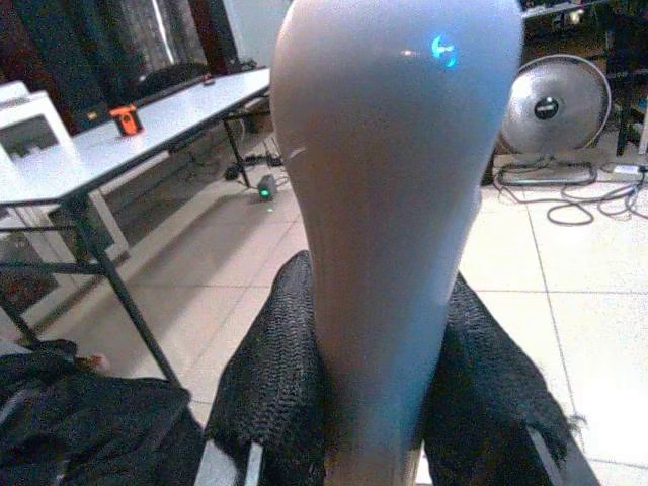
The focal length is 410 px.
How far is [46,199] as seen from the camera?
79.7cm

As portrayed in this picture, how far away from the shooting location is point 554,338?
3.465 feet

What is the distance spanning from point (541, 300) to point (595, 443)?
16.72 inches

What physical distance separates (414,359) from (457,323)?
13mm

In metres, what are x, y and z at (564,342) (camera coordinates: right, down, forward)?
(0.595, 0.249, 1.038)

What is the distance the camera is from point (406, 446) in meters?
0.071

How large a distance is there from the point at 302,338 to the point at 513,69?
0.180ft

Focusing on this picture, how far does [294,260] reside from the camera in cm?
8.5

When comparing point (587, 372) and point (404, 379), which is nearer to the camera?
point (404, 379)

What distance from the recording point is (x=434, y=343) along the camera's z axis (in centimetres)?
6.2

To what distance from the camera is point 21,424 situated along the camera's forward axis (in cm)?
88.9

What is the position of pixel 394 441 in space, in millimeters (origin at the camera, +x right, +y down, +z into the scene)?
(11, 33, 69)

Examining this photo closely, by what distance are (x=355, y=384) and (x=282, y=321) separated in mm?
15

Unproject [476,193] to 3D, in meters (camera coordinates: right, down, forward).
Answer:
(0.023, -0.008, 0.065)

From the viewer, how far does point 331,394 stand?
0.065 metres

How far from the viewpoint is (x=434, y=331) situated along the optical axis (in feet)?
0.199

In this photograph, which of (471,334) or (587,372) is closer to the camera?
(471,334)

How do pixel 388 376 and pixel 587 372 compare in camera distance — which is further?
pixel 587 372

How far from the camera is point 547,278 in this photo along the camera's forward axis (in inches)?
48.98

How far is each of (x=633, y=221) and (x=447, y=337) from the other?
5.491ft
